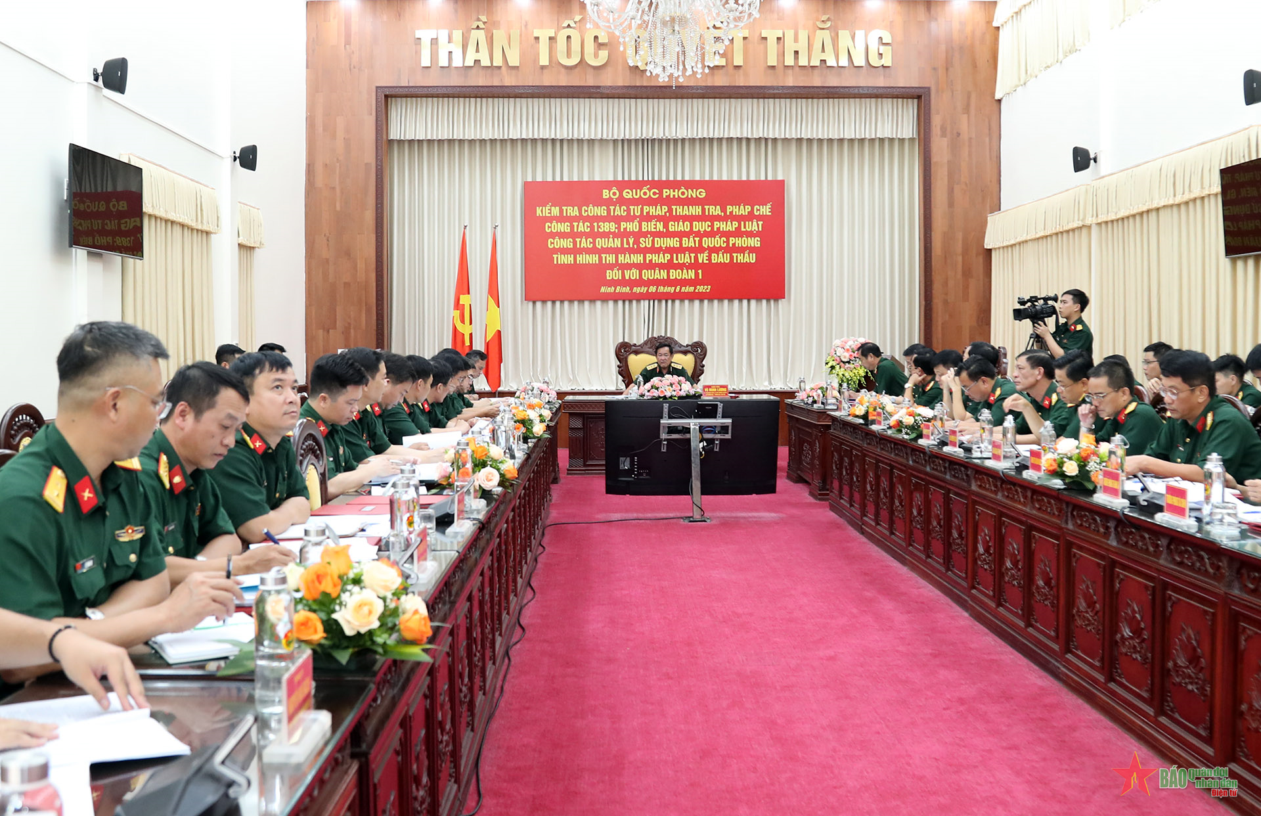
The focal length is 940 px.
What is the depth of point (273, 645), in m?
1.24
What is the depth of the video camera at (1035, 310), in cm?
654.7
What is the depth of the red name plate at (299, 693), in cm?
116.0
